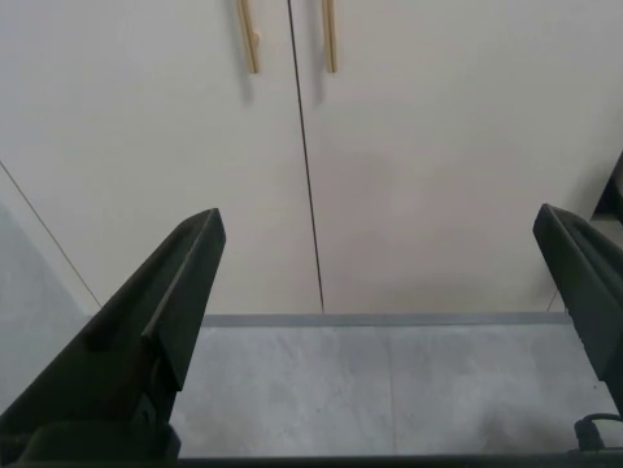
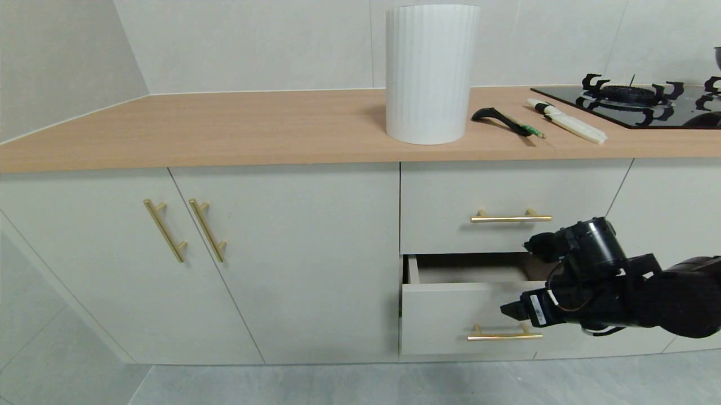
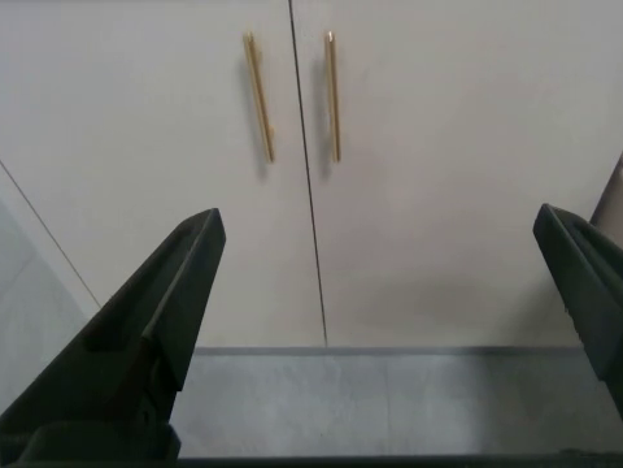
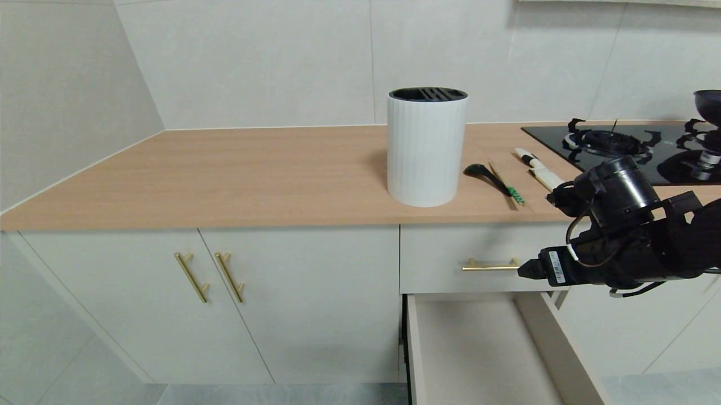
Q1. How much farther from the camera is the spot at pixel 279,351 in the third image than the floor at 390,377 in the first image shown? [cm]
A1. 16.4cm

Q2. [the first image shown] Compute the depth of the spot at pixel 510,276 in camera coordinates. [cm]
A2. 66.4cm

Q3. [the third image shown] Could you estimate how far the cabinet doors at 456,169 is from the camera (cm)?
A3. 52.5cm

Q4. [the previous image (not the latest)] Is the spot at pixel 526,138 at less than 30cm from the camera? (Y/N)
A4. N

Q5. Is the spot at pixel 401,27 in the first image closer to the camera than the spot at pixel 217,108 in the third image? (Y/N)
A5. Y

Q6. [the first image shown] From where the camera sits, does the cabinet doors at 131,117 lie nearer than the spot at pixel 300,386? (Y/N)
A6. Y

